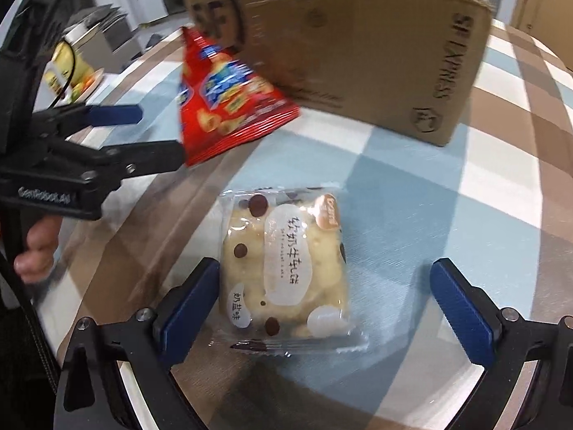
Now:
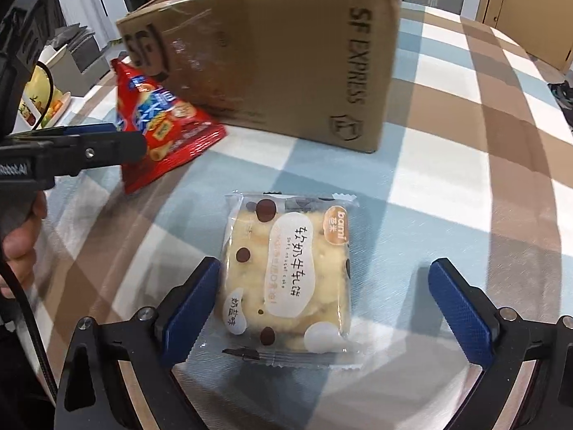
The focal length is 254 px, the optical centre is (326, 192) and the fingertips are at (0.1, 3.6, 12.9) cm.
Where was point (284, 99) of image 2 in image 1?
[371, 86]
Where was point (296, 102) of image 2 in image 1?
[382, 90]
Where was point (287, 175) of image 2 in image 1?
[365, 160]
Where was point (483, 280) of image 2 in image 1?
[535, 270]
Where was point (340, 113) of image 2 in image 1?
[424, 106]
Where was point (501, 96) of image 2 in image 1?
[546, 106]
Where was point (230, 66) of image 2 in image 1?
[316, 47]
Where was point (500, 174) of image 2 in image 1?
[548, 178]
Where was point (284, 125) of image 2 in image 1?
[362, 112]
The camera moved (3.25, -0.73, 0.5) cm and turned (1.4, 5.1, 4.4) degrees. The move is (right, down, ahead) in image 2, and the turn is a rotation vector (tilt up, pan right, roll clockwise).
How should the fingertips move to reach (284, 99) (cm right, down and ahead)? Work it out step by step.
Match in image 1: (371, 86)
Lens distortion: too large to triangulate
Depth by eye ≈ 13.5 cm
Right of the camera ≈ -2.3 cm
Down from the camera ≈ -5.2 cm
Offset = (right, down, depth) - fingertips = (-2.3, -5.2, 13.5) - (0.1, 3.6, 12.9) = (-2.4, -8.8, 0.6) cm
Between the fingers? no
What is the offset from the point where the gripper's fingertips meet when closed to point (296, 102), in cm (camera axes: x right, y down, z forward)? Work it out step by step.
Match in image 1: (382, 90)
Lens distortion: too large to triangulate
Depth by eye ≈ 13.4 cm
Right of the camera ≈ -1.7 cm
Down from the camera ≈ -5.0 cm
Offset = (right, down, depth) - fingertips = (-1.7, -5.0, 13.4) - (0.1, 3.6, 12.9) = (-1.8, -8.6, 0.5) cm
Between the fingers? no
